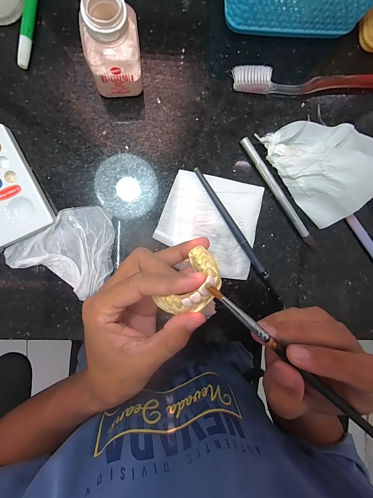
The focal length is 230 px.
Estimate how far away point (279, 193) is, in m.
0.23
